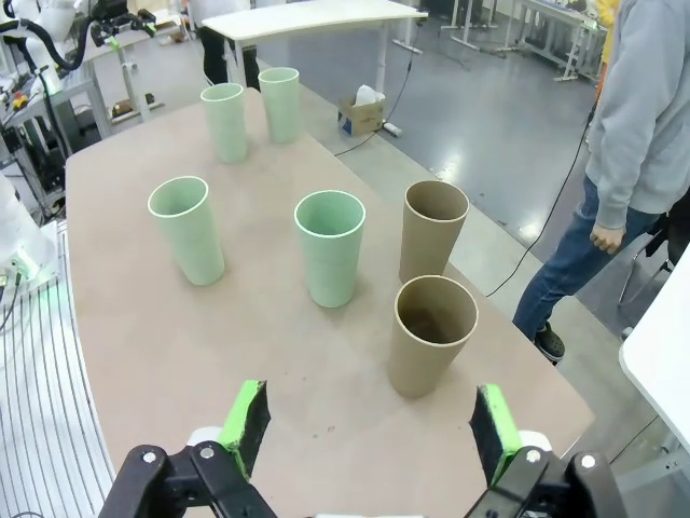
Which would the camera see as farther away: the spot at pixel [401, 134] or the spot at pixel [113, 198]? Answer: the spot at pixel [401, 134]
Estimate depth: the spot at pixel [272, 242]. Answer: about 0.673 m
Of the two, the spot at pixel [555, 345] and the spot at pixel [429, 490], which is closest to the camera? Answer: the spot at pixel [429, 490]
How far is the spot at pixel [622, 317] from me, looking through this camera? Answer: about 1.406 m
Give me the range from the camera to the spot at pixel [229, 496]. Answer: about 0.074 m
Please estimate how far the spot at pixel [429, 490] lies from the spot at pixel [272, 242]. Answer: about 0.464 m
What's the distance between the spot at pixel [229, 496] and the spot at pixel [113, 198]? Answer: about 0.978 m
